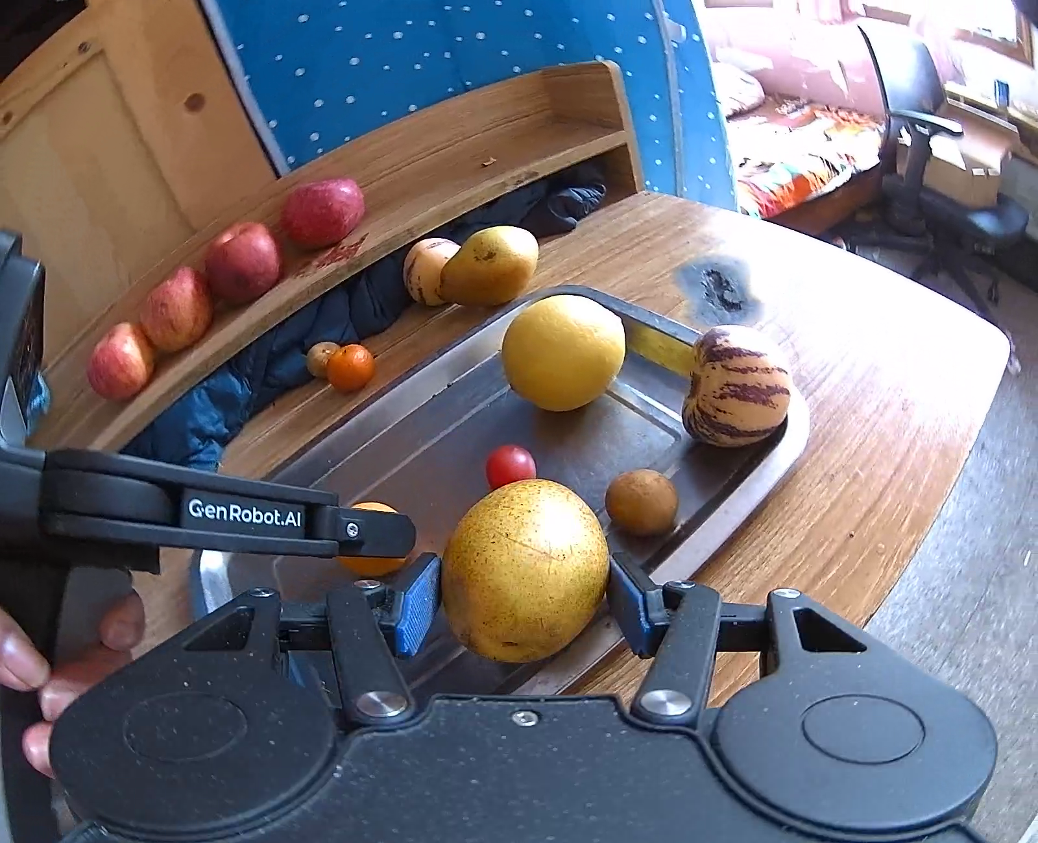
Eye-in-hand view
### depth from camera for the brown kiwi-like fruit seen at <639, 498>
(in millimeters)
around 179 millimetres

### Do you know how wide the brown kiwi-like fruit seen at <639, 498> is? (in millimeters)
around 29 millimetres

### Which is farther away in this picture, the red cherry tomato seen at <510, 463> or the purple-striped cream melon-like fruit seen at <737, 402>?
the red cherry tomato

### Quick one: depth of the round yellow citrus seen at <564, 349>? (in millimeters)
around 217 millimetres

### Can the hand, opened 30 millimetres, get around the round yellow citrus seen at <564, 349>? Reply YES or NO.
NO

